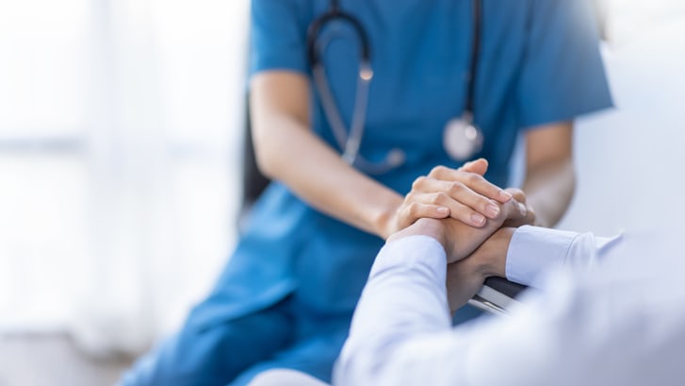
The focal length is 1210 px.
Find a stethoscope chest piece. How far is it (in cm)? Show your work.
Pixel: (462, 139)
Opposite edges: (461, 117), (463, 160)
Size in the image = sqrt((463 - 461)^2 + (160 - 117)^2) = 43 px
Actual size: about 4.7 cm
Distance from the camera = focal length * actual size / size in the image = 1210 * 4.7 / 43 = 132.3 cm
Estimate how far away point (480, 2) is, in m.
1.333
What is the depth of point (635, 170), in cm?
101.8
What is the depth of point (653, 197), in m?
0.971
